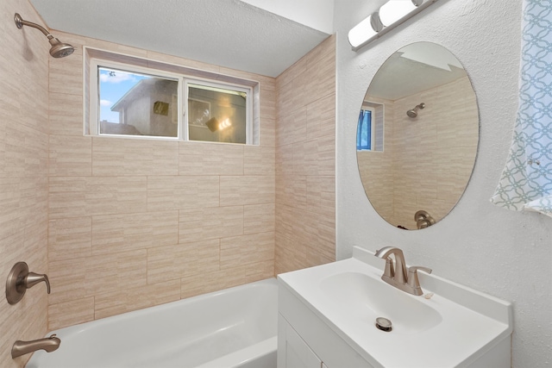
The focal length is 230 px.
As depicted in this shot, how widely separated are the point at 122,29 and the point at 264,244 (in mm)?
1885

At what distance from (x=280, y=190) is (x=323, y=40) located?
3.89ft

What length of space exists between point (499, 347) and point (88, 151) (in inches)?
87.3

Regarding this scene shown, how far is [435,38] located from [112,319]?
2.44m

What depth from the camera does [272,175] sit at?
2172mm

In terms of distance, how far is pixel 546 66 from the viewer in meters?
0.63

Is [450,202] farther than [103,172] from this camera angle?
No

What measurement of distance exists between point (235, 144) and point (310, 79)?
0.79 meters

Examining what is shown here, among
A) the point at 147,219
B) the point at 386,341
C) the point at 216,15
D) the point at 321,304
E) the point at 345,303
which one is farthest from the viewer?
the point at 147,219

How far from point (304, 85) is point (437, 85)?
966 millimetres

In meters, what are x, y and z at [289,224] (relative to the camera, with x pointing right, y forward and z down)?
(0.11, 1.98, 0.35)

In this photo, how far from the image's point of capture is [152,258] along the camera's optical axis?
173 cm

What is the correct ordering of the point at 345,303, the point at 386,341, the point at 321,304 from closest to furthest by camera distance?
the point at 386,341 < the point at 321,304 < the point at 345,303

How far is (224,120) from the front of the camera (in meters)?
2.12

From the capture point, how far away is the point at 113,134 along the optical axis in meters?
1.71

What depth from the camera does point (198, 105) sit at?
6.57 feet

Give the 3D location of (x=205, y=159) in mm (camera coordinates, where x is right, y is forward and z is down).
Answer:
(-568, 1881, -195)

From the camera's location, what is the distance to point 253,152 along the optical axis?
207 centimetres

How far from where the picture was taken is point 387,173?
4.00ft

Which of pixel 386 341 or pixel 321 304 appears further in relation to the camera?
pixel 321 304

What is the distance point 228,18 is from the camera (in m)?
1.36

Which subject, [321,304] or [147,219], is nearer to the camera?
[321,304]

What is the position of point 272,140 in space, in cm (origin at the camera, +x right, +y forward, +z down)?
(-3, 216, -40)
